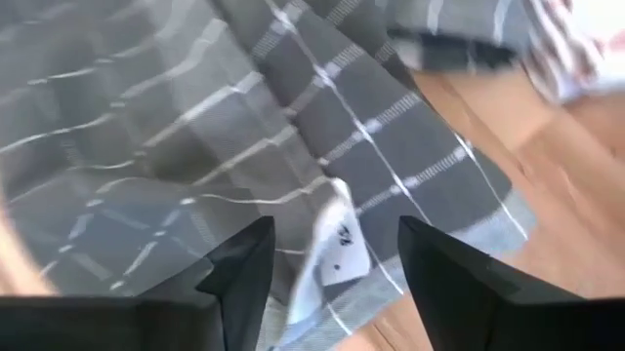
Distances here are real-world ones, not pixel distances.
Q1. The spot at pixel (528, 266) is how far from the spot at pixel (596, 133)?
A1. About 8.3 cm.

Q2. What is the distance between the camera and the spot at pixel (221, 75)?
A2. About 18.4 cm.

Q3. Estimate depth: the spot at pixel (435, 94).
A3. About 18.1 cm.

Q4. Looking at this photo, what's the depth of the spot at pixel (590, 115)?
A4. About 17.4 cm.

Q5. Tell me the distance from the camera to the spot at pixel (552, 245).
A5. About 16.7 cm.

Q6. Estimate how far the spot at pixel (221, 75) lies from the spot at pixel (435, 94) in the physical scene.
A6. About 12.4 cm.

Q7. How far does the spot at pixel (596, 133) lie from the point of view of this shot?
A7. About 17.3 cm.

